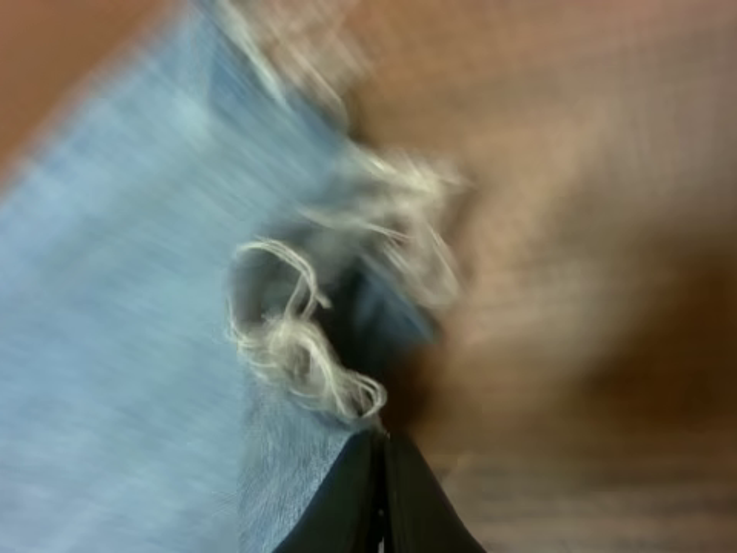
range delta pixel (19, 245) minus pixel (367, 269): 8 cm
range delta pixel (232, 327) minus pixel (475, 283): 3 cm
range delta pixel (100, 437) minus pixel (317, 115): 5 cm
pixel (129, 129) z distance from camera: 18 cm
